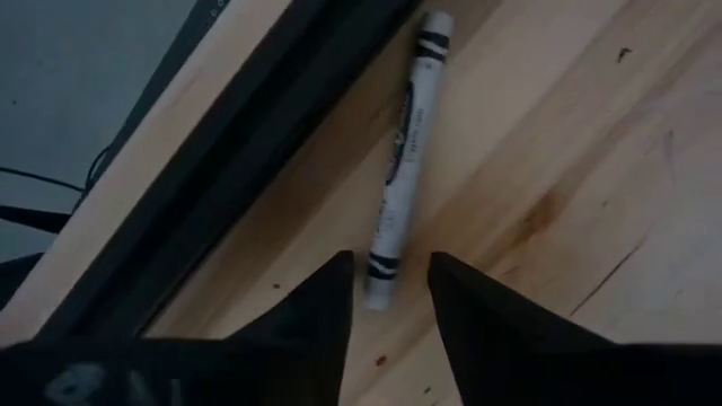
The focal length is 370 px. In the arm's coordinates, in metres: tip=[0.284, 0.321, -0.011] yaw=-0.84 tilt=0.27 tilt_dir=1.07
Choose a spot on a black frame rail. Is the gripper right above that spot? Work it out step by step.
Black frame rail: at (260, 147)
Going straight down, the gripper lands at: (397, 270)
Offset right in the picture ≈ -0.029 m
Offset up in the picture ≈ 0.034 m
Picture right, in the arm's axes = (cos(yaw), sin(yaw)) = (cos(-0.84), sin(-0.84)) = (0.667, -0.745)
Picture up, in the arm's axes = (-sin(yaw), cos(yaw)) = (0.745, 0.667)
Move = offset right * picture right + offset up * picture up = -0.029 * (0.667, -0.745) + 0.034 * (0.745, 0.667) = (0.006, 0.044) m
Target = tip + move = (0.284, 0.321) + (0.006, 0.044) = (0.290, 0.365) m
Distance to move = sqrt(0.006^2 + 0.044^2) = 0.044 m
Lined up (within 0.02 m)? 0.044 >= 0.02, so no
